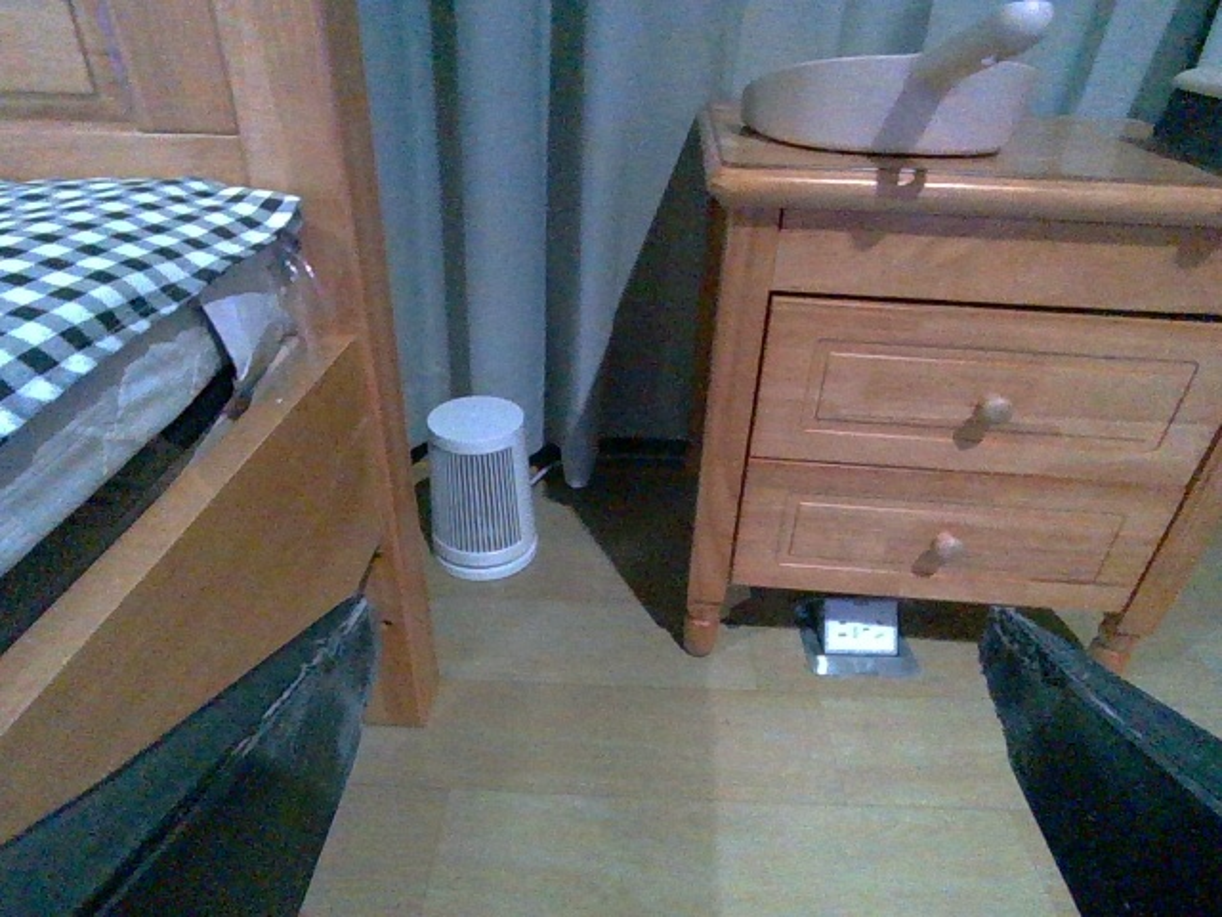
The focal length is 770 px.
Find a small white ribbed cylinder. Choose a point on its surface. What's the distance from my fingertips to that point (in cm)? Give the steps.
Where the fingertips would meet: pixel (677, 630), depth ≈ 10.2 cm
Small white ribbed cylinder: pixel (482, 486), depth ≈ 88.9 cm
Forward = object depth - fingertip depth = 88.9 - 10.2 = 78.7 cm
Right of the fingertips ≈ -15.8 cm
Down from the fingertips ≈ -0.2 cm
Total distance = √(forward² + right² + down²) = √(78.7² + (-15.8)² + (-0.2)²) = 80.3 cm
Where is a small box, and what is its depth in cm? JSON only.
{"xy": [858, 631], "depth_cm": 83.8}
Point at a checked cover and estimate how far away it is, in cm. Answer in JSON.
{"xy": [117, 237], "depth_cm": 36.6}
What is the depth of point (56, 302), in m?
0.31
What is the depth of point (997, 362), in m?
0.63
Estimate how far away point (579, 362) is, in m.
0.97
